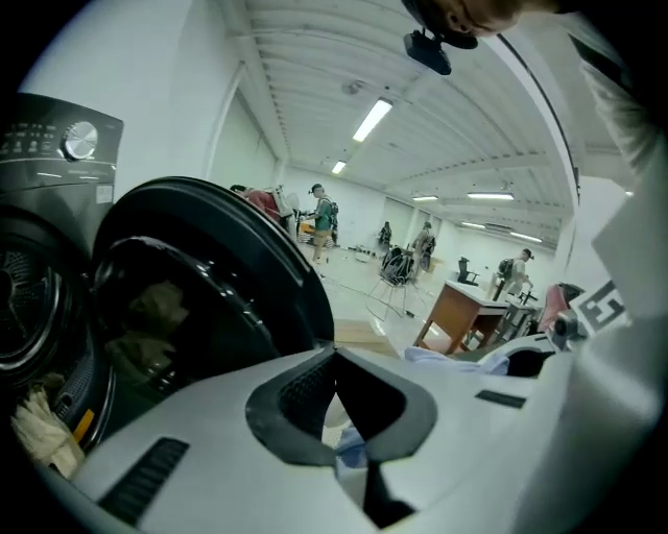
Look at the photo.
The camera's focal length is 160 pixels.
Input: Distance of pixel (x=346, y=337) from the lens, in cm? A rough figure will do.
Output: 112 centimetres
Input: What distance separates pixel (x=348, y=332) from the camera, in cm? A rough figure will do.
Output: 121 centimetres
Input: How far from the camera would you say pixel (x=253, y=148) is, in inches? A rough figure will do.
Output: 102 inches
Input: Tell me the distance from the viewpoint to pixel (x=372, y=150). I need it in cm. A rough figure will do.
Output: 331 centimetres
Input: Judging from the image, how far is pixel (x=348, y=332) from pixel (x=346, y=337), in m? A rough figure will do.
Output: 0.09 metres
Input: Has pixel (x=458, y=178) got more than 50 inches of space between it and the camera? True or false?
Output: true
